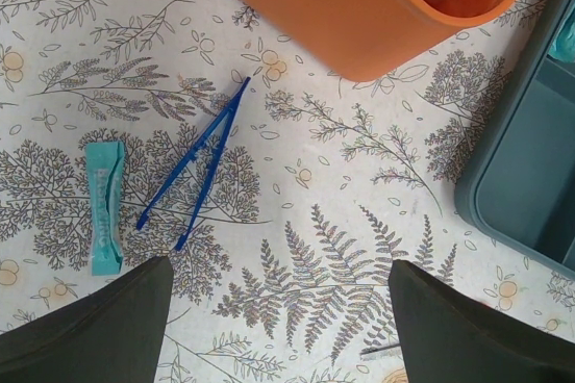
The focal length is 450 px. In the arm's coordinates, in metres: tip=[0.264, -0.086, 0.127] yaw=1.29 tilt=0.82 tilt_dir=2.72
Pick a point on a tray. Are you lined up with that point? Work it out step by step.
Tray: pixel (567, 121)
Where the gripper would land, going straight down: (254, 231)
Offset right in the picture ≈ 0.204 m
Offset up in the picture ≈ 0.070 m
Picture right, in the arm's axes = (cos(yaw), sin(yaw)) = (cos(1.29), sin(1.29)) = (0.277, 0.961)
Picture up, in the arm's axes = (-sin(yaw), cos(yaw)) = (-0.961, 0.277)
Move = offset right × picture right + offset up × picture up = 0.204 × (0.277, 0.961) + 0.070 × (-0.961, 0.277) = (-0.011, 0.215) m
Target = tip + move = (0.264, -0.086) + (-0.011, 0.215) = (0.253, 0.129) m
Length of the move = √((-0.011)² + 0.215²) = 0.215 m
Lined up (within 0.02 m)? 0.215 ≥ 0.02, so no
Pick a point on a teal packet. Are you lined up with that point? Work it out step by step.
Teal packet: pixel (103, 152)
Where the gripper would land, going straight down: (254, 231)
Offset right in the picture ≈ -0.086 m
Offset up in the picture ≈ 0.046 m
Picture right, in the arm's axes = (cos(yaw), sin(yaw)) = (cos(1.29), sin(1.29)) = (0.277, 0.961)
Picture up, in the arm's axes = (-sin(yaw), cos(yaw)) = (-0.961, 0.277)
Move = offset right × picture right + offset up × picture up = -0.086 × (0.277, 0.961) + 0.046 × (-0.961, 0.277) = (-0.068, -0.070) m
Target = tip + move = (0.264, -0.086) + (-0.068, -0.070) = (0.196, -0.156) m
Length of the move = √((-0.068)² + (-0.070)²) = 0.098 m
Lined up (within 0.02 m)? 0.098 ≥ 0.02, so no
